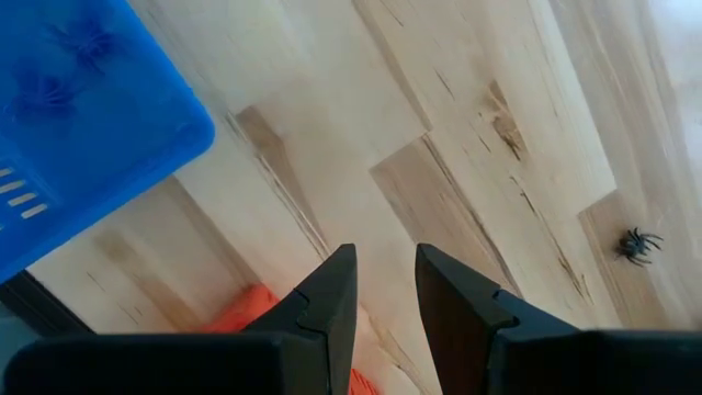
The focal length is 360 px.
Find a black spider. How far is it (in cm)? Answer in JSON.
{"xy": [634, 243], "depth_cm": 24.5}
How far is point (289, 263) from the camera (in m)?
0.212
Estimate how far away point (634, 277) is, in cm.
25.5
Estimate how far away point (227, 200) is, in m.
0.196
